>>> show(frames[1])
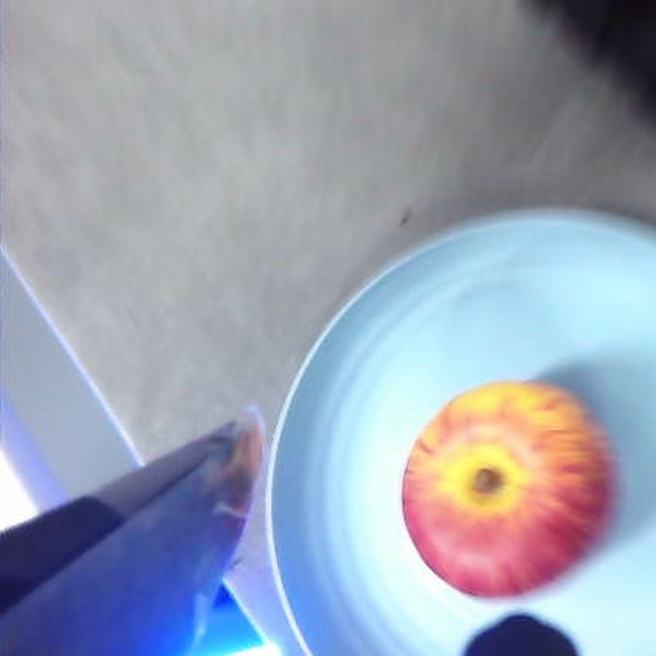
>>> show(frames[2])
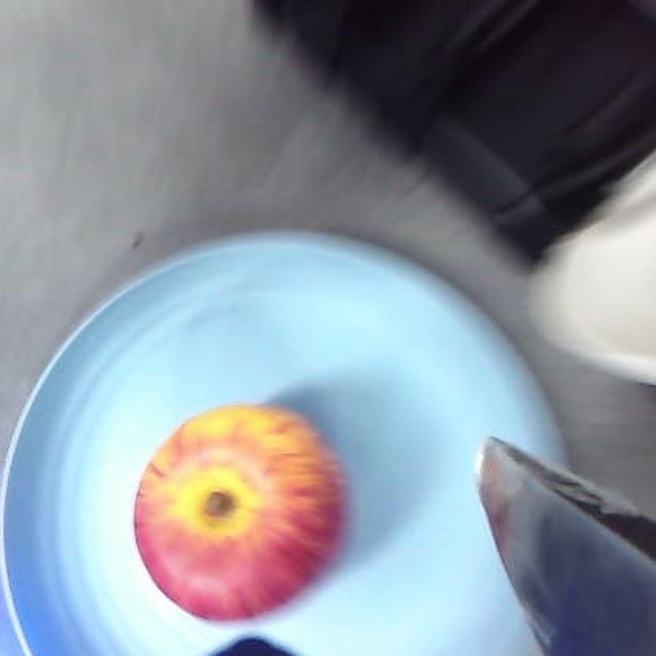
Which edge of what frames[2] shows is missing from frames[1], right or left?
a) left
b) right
b
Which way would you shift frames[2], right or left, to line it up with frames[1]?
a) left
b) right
b
